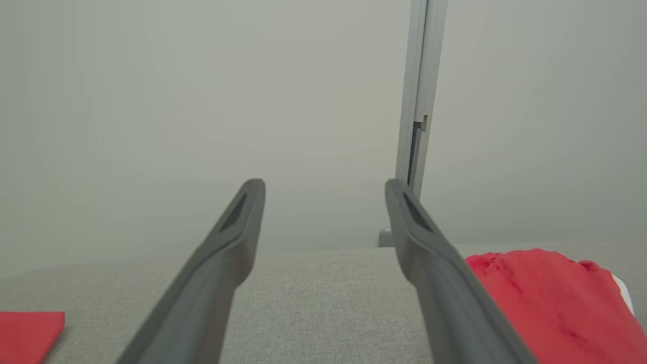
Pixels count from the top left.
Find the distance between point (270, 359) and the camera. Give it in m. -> Approx. 0.271 metres.
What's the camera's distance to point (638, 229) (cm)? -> Approx. 80.3 centimetres.
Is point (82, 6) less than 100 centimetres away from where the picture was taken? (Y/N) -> Y.
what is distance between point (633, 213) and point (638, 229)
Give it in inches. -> Approx. 2.5 inches.
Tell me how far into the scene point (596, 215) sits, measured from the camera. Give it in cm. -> Approx. 77.5 centimetres.
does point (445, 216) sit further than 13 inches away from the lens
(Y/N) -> Y.
